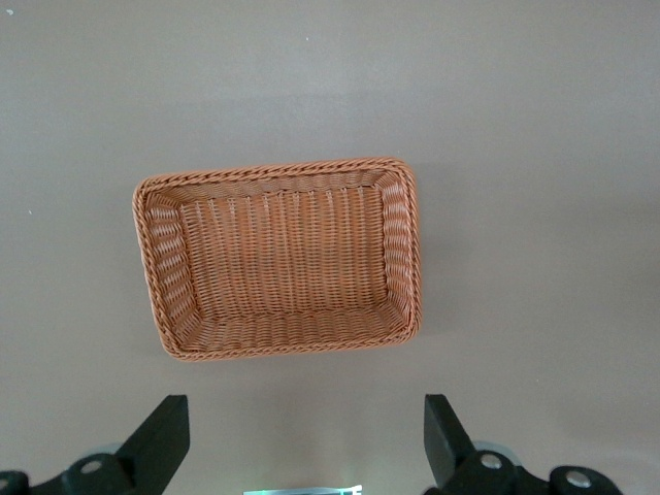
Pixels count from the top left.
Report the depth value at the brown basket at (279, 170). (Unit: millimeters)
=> 476
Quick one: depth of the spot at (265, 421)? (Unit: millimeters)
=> 617
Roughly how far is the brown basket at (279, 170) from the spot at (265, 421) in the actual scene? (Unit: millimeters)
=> 388
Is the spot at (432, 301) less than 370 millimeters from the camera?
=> no
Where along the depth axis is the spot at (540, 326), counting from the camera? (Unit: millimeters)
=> 593
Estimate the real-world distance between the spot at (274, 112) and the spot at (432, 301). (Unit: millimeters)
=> 341
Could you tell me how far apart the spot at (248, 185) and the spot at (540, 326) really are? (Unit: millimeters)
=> 469
